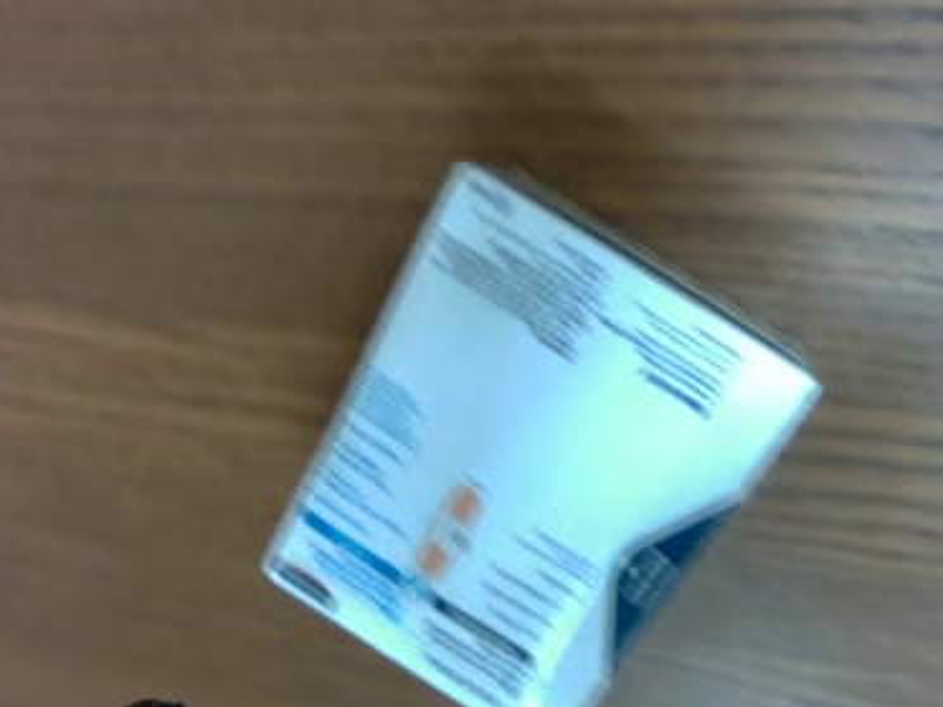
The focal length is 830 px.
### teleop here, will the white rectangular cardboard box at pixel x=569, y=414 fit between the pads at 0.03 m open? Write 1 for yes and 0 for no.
0

